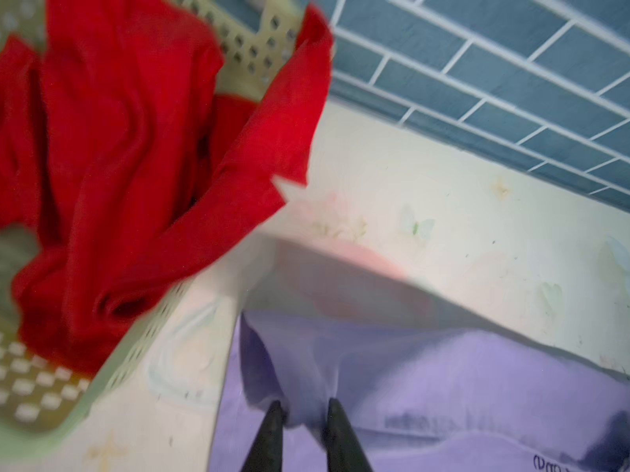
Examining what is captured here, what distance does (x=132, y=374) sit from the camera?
0.180 meters

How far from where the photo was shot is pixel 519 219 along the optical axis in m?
0.358

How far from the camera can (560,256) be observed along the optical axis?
367 millimetres

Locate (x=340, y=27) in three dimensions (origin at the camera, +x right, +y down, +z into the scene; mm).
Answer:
(23, -179, 257)

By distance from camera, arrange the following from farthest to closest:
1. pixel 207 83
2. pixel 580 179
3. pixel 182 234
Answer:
1. pixel 580 179
2. pixel 207 83
3. pixel 182 234

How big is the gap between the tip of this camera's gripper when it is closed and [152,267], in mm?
90

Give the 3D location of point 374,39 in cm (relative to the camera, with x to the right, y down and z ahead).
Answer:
(5.5, -17.2, 26.4)

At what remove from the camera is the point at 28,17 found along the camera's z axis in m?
0.194

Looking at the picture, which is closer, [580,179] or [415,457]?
[415,457]

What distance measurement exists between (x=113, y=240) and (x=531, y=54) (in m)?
0.372

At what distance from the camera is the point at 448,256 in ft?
0.999

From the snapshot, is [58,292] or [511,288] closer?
[58,292]

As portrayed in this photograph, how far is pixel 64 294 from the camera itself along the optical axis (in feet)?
0.501

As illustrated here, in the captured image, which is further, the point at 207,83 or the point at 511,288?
the point at 511,288

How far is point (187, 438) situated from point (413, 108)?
382 millimetres

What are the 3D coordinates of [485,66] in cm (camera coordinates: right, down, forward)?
(16.7, -15.5, 27.8)

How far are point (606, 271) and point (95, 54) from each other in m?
0.615

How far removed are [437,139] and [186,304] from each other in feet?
1.182

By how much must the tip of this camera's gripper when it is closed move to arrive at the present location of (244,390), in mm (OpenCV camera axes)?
(-50, 56, 105)

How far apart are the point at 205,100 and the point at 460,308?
307 mm

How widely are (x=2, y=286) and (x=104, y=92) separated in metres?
0.142

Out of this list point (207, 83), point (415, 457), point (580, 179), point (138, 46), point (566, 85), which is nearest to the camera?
point (138, 46)

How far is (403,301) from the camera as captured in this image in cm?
26.9

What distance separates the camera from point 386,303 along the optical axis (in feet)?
0.858

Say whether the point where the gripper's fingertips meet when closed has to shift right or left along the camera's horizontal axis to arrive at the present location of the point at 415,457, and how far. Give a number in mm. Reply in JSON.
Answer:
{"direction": "right", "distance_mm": 88}

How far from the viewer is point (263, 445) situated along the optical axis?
67 mm

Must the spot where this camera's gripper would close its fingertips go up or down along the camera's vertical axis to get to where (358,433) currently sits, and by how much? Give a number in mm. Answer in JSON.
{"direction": "down", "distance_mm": 89}
